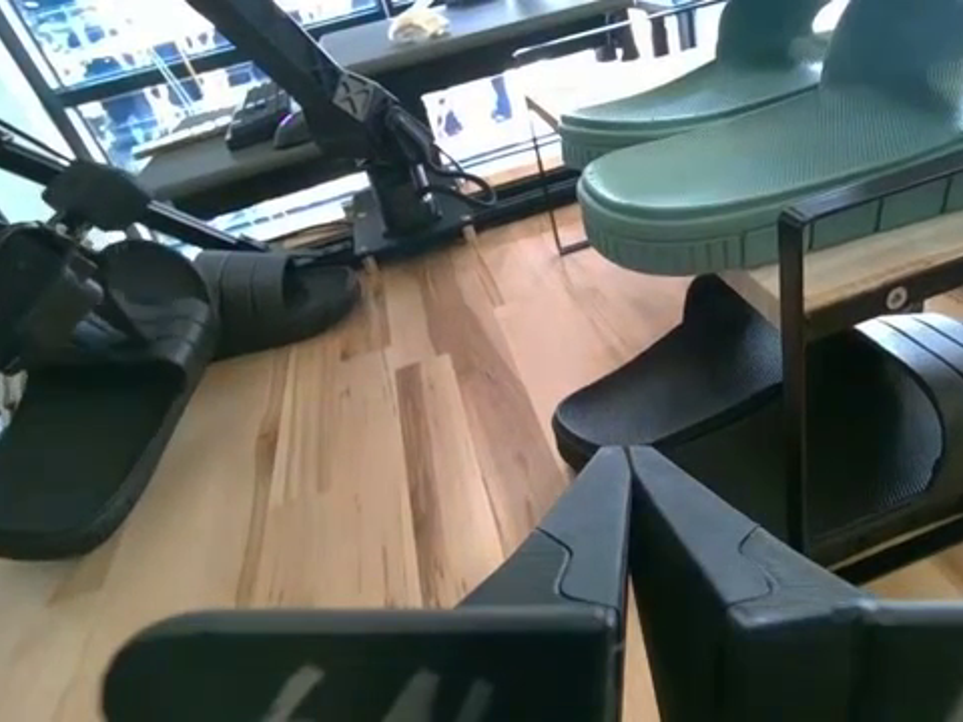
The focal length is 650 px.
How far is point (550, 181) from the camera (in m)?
0.732
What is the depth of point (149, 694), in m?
0.036
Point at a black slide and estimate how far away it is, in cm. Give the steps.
Pixel: (65, 472)
Edge pixels: (17, 558), (180, 256)
Span in the image = √((180 − 17)² + (558 − 256)²) = 343 px
True span ≈ 22.7 cm
Distance from the camera = focal length × true span ÷ span in the image = 650 × 22.7 ÷ 343 = 43.0 cm
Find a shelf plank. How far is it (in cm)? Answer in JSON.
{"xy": [863, 267], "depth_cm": 21.6}
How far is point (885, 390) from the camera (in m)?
0.332
